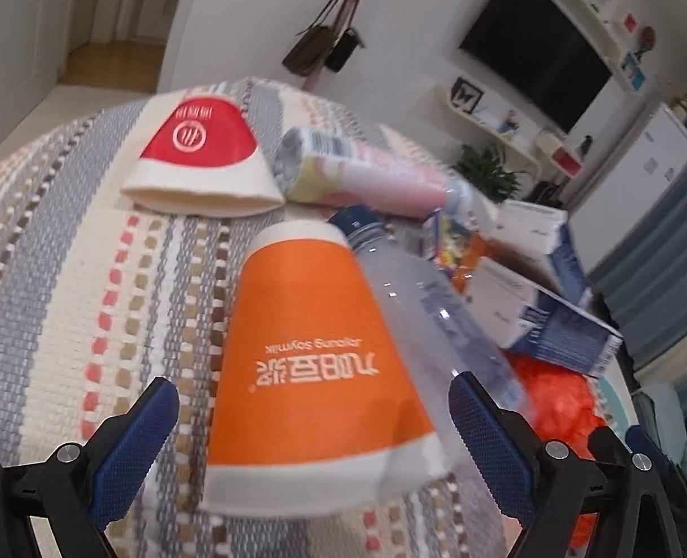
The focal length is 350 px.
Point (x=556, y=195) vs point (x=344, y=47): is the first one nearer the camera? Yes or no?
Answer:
No
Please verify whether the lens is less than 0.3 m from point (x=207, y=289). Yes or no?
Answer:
Yes
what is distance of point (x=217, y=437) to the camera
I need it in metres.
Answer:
0.100 m
